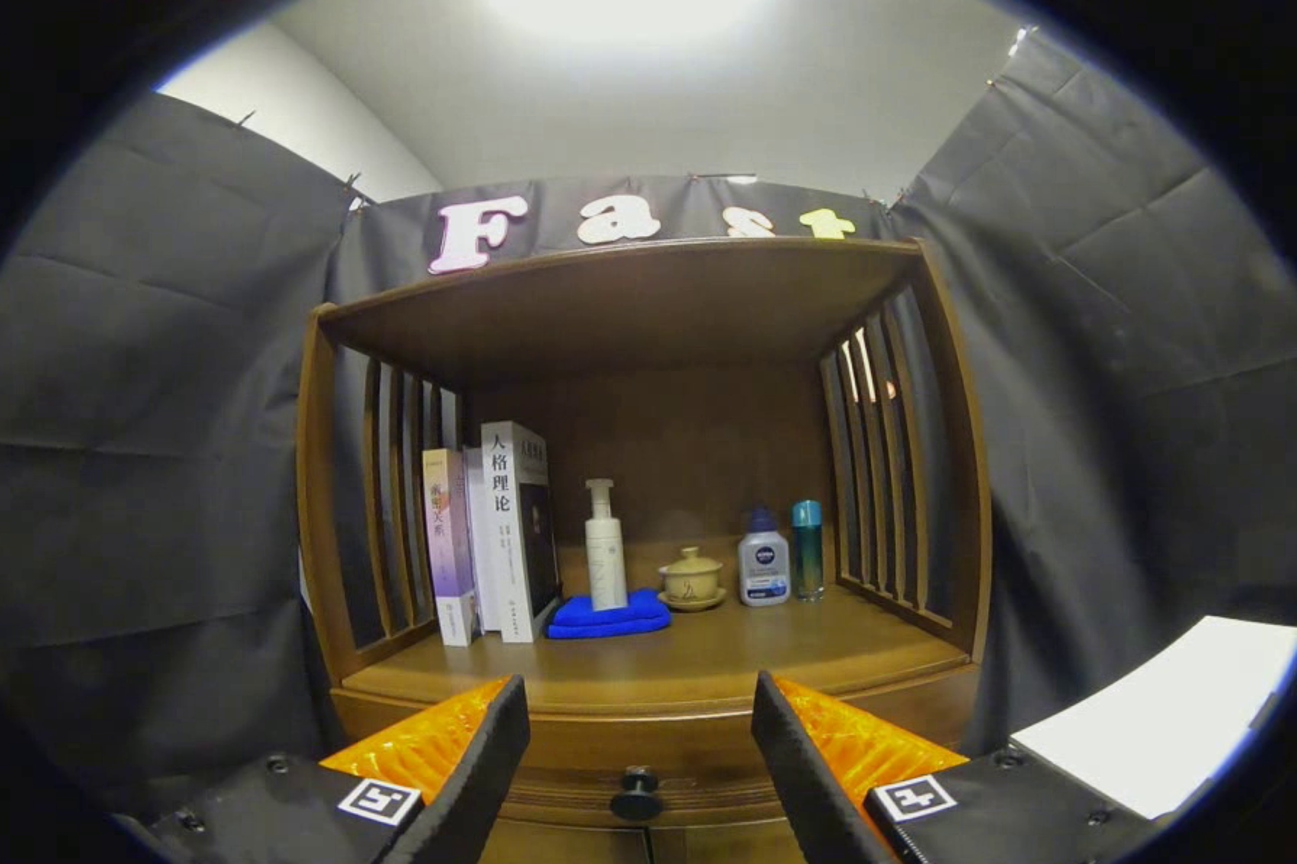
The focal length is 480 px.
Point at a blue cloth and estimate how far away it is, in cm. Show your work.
Location: (581, 622)
Endpoints: (551, 620), (666, 608)
Size in pixels = sqrt((666 - 551)**2 + (620 - 608)**2) = 116 px
True size ~ 12.6 cm
Distance = focal length * true size / size in pixels = 480 * 12.6 / 116 = 52.1 cm
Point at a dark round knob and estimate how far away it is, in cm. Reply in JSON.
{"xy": [632, 803], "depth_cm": 27.0}
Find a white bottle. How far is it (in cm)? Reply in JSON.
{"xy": [600, 528], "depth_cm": 55.4}
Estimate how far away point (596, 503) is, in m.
0.568
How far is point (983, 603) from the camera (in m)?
0.285
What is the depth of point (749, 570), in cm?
55.9
